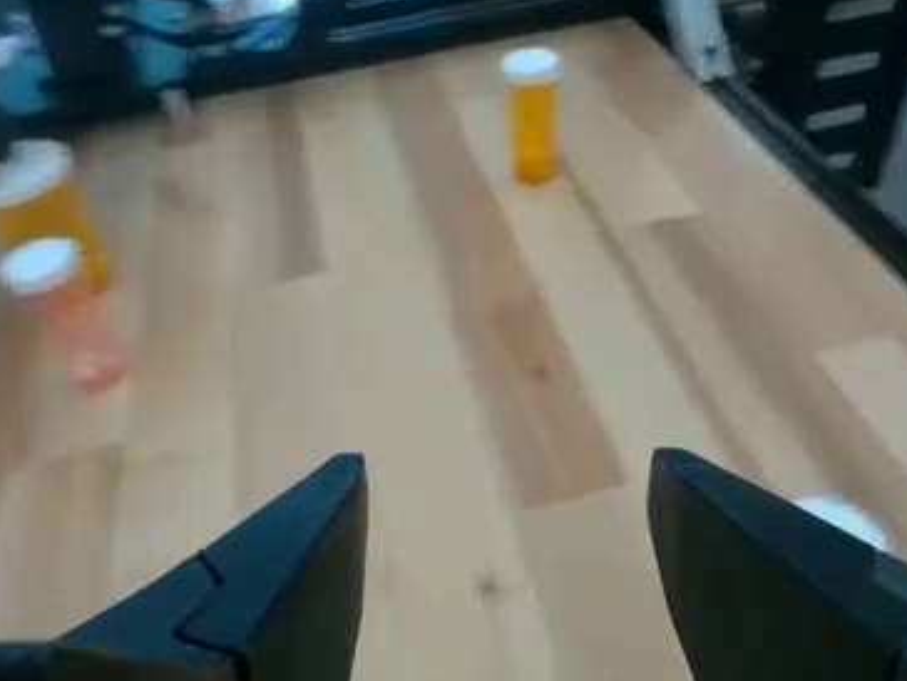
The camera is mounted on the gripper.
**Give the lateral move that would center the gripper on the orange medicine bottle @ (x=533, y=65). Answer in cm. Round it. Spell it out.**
four centimetres right

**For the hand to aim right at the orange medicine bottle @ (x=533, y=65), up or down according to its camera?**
up

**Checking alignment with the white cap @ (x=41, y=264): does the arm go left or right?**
left

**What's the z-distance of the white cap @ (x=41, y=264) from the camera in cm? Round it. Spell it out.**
thirty centimetres

